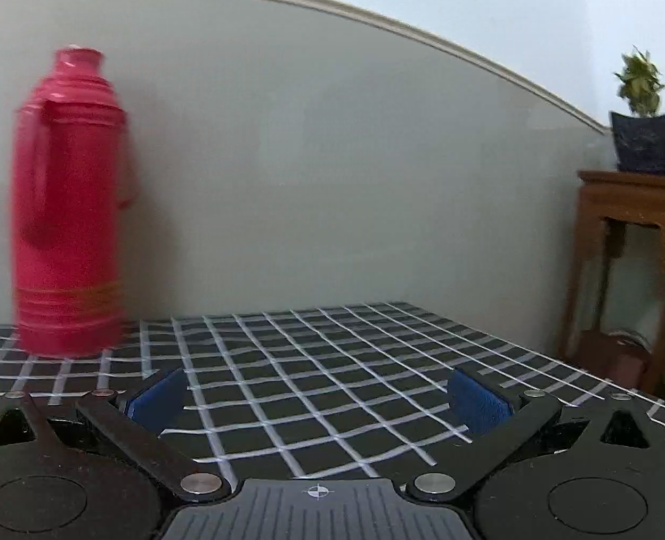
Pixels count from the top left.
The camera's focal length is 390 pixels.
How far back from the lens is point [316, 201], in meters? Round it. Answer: 0.64 meters or so.
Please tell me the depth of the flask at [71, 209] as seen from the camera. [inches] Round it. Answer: About 14 inches.
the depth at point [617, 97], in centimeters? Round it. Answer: 107 centimeters, roughly.
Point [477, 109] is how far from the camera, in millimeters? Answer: Around 788 millimeters.
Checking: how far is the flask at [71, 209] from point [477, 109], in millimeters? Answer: Somewhere around 791 millimeters.
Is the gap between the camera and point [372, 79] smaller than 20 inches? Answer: no
